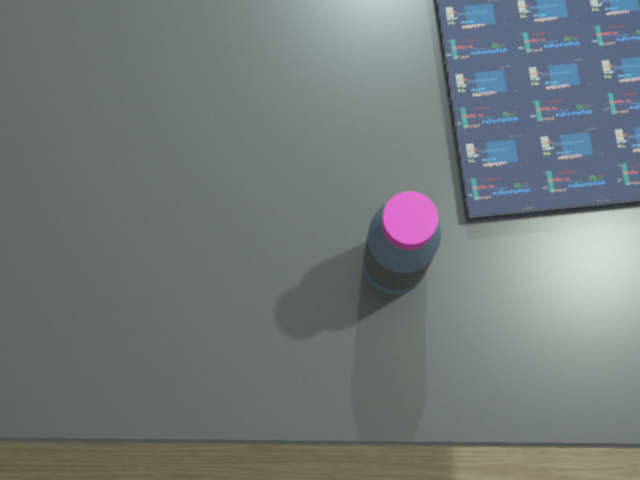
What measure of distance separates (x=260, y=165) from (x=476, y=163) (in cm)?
14.4

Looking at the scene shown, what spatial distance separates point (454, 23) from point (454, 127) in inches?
2.85

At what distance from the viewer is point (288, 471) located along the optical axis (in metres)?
1.253

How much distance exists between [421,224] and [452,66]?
0.173 metres

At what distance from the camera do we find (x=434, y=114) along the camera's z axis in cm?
66.4

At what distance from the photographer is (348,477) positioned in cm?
125.1

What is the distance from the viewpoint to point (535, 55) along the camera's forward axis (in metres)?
0.660

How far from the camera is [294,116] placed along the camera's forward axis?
663 millimetres

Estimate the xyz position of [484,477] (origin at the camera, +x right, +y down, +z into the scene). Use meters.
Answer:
(0.213, 0.307, 1.252)

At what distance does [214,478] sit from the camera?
1250 millimetres

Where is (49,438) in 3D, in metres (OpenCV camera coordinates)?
(-0.170, 0.125, 0.609)

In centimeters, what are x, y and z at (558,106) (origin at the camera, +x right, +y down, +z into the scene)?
(16.0, -9.0, 65.1)

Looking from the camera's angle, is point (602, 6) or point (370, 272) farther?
point (602, 6)

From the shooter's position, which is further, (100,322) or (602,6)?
(602,6)

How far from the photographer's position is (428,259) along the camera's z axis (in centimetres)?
55.8

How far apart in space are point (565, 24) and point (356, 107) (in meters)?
0.155

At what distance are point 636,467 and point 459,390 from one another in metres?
0.742

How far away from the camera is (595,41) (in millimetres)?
663

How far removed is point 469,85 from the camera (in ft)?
2.148

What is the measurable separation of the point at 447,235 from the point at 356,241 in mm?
61
